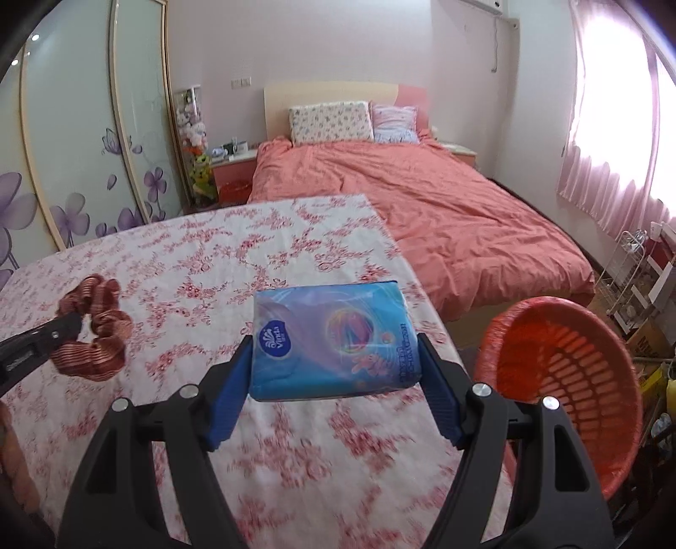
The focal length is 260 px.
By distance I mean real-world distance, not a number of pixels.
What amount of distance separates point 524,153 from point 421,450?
3112 mm

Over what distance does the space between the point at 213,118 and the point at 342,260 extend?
92.52 inches

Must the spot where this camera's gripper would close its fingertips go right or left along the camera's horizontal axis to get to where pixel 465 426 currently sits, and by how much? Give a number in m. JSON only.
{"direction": "right", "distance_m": 0.036}

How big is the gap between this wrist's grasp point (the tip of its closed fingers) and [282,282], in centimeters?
16.8

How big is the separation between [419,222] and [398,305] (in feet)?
2.81

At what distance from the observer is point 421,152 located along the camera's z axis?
5.677 ft

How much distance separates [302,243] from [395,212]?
71.2cm

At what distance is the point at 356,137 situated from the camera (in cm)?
189.7

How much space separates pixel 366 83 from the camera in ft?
5.98

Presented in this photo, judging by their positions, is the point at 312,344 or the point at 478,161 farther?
the point at 478,161

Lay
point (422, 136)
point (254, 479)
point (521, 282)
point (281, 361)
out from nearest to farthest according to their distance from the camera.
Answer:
point (281, 361) → point (254, 479) → point (521, 282) → point (422, 136)

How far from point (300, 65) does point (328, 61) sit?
24.5 centimetres

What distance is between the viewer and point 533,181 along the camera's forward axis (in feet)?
6.66

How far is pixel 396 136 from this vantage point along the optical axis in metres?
1.93

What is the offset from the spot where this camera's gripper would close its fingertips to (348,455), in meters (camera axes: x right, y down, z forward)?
(0.007, 0.086, 0.018)

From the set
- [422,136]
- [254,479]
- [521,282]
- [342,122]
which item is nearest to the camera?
[254,479]

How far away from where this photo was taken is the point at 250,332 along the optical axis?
23.0 cm

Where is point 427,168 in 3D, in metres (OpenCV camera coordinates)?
(0.570, -0.671, 1.457)

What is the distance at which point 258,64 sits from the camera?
5.268 ft

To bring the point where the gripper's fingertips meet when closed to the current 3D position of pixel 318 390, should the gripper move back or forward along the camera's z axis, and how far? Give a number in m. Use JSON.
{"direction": "back", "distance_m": 0.033}

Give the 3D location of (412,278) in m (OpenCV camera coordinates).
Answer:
(0.086, 0.003, 0.285)

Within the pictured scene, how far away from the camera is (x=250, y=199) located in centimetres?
125.9

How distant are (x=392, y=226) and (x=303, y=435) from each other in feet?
2.63

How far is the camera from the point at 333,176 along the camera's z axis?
4.208 ft

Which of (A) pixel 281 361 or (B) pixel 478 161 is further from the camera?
(B) pixel 478 161

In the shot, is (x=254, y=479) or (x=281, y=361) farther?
(x=254, y=479)

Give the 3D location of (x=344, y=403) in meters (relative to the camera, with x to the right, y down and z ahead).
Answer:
(0.006, 0.095, 0.179)
